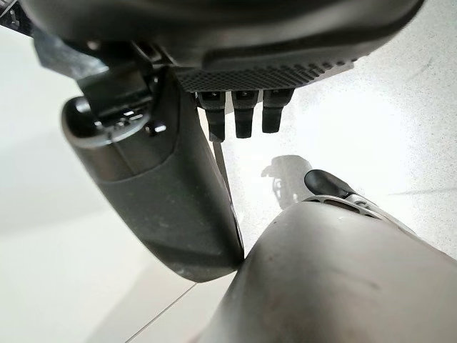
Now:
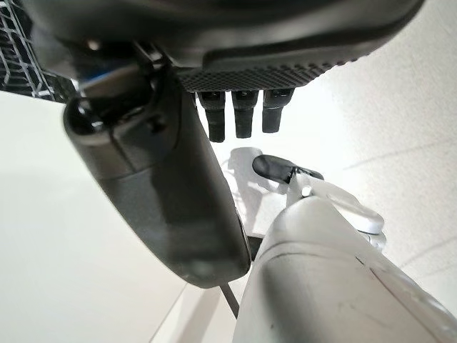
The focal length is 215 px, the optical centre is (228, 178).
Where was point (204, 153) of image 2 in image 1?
on the gripper
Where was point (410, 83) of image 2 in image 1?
out of view
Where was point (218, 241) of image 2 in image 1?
on the gripper
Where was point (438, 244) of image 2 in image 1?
out of view
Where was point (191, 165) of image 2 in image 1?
on the gripper
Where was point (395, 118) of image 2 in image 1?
out of view
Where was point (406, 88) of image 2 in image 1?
out of view
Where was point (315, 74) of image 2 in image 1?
on the gripper
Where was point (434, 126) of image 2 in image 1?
out of view
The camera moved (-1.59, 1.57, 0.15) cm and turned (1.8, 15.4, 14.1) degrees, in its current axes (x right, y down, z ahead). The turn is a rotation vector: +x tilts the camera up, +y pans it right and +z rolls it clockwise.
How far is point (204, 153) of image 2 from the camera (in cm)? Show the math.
Match in image 1: it moves with the camera, so can't triangulate
Estimated depth ~ 6.0 cm
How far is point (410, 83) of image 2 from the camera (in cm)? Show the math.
Match in image 1: out of view, so can't triangulate
Estimated depth ~ 58.6 cm
